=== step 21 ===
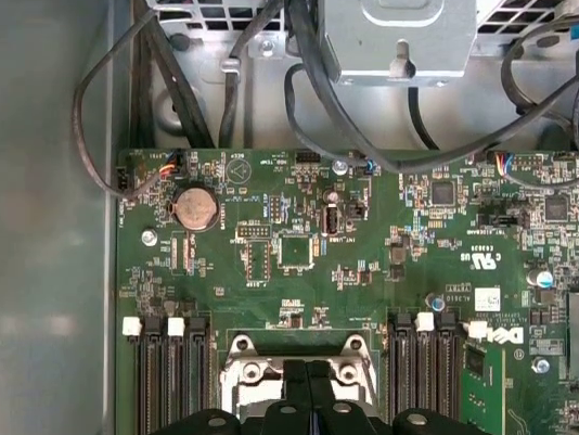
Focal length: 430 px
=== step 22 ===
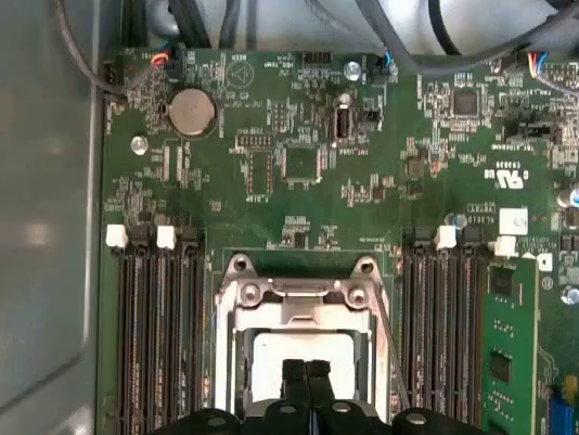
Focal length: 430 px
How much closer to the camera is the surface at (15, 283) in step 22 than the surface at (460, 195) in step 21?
8.4cm

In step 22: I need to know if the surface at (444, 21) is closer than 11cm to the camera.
nope

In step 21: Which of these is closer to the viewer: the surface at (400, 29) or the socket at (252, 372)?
the surface at (400, 29)

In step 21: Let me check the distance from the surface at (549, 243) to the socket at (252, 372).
16.1cm

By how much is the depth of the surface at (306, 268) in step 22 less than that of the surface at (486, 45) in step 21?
4.5cm

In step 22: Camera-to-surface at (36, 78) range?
14.1cm

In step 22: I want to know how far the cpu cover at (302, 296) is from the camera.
18.5cm

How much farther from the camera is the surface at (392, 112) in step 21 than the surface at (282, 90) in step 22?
3.6cm

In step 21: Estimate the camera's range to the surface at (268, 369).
20.6cm

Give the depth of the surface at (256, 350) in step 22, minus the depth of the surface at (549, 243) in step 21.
-3.6cm

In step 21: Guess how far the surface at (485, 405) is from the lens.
19.0cm

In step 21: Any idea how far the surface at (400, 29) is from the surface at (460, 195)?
10.8cm

